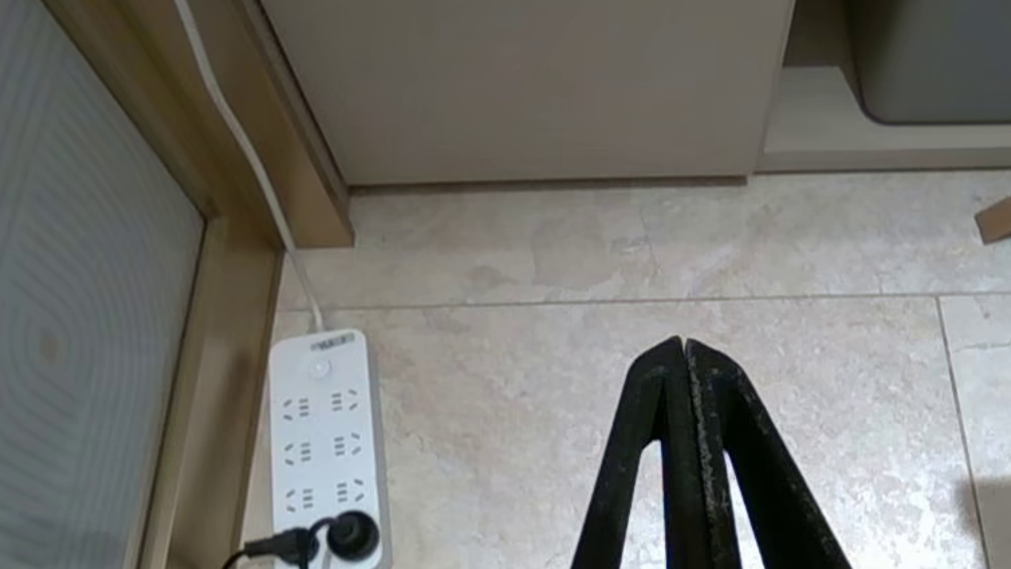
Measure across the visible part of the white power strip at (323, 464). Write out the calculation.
Actual size: about 9.1 cm
Endpoints: (273, 469), (380, 460)
Apparent size = sqrt((380 - 273)^2 + (469 - 460)^2) = 107 px
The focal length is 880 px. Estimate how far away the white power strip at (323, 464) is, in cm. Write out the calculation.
Depth = focal length * actual size / apparent size = 880 * 9.1 / 107 = 74.8 cm
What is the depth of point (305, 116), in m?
0.746
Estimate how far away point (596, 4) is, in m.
0.669
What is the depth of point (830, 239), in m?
0.857
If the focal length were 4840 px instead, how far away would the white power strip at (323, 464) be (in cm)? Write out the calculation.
Depth = focal length * actual size / apparent size = 4840 * 9.1 / 107 = 411.6 cm
